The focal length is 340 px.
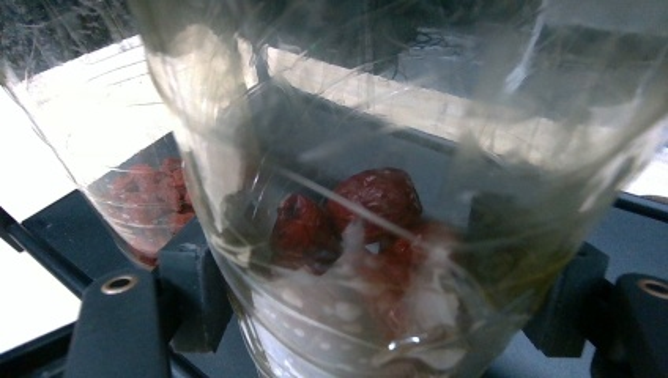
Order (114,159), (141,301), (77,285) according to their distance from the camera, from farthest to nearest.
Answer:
(77,285)
(114,159)
(141,301)

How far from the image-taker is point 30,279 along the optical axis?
0.18m

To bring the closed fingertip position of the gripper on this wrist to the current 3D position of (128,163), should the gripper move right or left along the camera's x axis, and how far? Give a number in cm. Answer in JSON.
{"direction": "left", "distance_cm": 7.5}

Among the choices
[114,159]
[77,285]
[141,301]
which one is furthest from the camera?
[77,285]

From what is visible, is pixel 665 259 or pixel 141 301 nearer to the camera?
pixel 141 301

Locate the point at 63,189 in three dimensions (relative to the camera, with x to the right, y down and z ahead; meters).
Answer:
(-0.177, 0.001, 0.222)

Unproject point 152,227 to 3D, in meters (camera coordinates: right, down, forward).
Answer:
(-0.063, 0.014, 0.119)

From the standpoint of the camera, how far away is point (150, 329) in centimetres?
5.1

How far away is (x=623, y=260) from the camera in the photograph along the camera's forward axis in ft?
0.55

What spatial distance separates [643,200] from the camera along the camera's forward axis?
0.632 feet

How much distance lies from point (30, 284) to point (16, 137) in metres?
0.16

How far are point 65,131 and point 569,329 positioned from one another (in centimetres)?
14.1

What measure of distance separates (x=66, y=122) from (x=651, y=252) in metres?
0.26

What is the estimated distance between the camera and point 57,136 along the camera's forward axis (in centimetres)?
10.4

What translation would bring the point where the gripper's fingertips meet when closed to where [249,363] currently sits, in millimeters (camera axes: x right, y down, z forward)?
(-37, 51, 0)

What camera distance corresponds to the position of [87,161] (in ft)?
0.36

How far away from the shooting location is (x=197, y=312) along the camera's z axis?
67 mm

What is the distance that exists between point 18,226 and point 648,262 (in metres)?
0.33

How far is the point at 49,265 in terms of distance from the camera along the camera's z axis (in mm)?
165

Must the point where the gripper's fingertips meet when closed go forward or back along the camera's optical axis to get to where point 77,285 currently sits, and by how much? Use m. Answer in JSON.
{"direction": "forward", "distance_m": 0.044}

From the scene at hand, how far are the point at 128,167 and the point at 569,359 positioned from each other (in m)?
0.16

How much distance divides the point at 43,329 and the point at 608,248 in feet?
0.91

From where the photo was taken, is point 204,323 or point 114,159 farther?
point 114,159

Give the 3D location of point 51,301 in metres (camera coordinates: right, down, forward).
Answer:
(-0.138, 0.056, 0.167)

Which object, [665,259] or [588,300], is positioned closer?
[588,300]

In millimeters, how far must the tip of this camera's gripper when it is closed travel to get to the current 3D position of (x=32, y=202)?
225

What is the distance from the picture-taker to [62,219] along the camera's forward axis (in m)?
0.19
